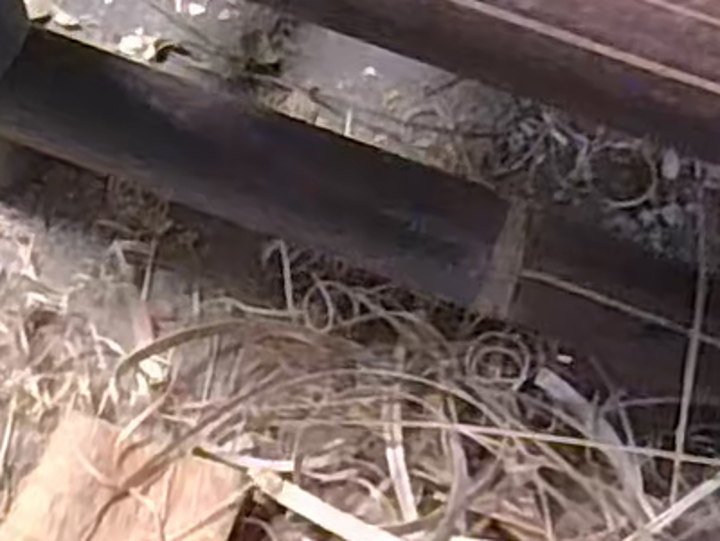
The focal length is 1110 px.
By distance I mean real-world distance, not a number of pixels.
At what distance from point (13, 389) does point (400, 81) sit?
328mm

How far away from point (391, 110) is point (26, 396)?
0.30m

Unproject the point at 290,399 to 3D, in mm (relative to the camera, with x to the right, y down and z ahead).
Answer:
(-41, 75, 645)

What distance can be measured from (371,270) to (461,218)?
0.217 feet

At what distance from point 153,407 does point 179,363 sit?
0.04 meters

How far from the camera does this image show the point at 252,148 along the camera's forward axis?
620mm

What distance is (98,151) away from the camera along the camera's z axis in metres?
0.62

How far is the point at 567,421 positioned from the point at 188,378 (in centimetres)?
22.3

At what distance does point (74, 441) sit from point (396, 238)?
0.693 feet

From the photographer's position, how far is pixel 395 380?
25.04 inches

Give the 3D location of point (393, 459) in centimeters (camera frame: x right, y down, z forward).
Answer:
(1.7, 10.3, 61.6)

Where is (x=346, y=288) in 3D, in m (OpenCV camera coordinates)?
(-0.009, 0.010, 0.640)

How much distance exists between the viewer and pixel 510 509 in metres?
0.62

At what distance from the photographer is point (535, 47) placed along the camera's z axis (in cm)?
39.1

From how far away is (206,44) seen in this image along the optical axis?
74.7 cm

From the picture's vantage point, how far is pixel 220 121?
0.61m

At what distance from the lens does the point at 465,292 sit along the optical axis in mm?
616

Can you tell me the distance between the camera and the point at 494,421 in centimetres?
62.0
